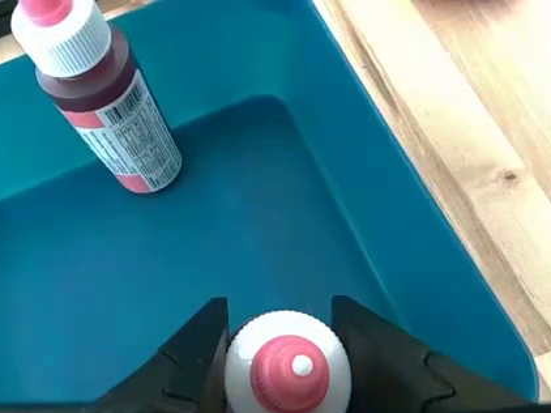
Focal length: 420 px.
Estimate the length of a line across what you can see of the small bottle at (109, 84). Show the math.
True span: about 3.2 cm
Endpoints: (60, 110), (139, 69)
Apparent span = sqrt((139 - 60)^2 + (110 - 69)^2) = 89 px
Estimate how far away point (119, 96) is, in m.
0.152
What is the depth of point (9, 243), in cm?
20.3
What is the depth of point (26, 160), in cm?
20.3
